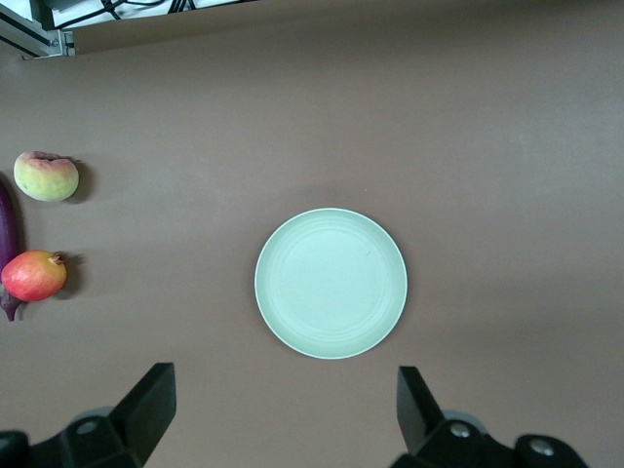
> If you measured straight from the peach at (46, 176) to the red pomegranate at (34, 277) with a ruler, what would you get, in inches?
6.0 inches
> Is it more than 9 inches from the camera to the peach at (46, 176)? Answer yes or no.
Yes
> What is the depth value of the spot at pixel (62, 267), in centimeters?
59.1 centimeters
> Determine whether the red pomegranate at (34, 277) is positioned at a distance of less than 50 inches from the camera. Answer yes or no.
Yes
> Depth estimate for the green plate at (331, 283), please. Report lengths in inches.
22.8 inches
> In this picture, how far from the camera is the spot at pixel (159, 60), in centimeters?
59.1 centimeters
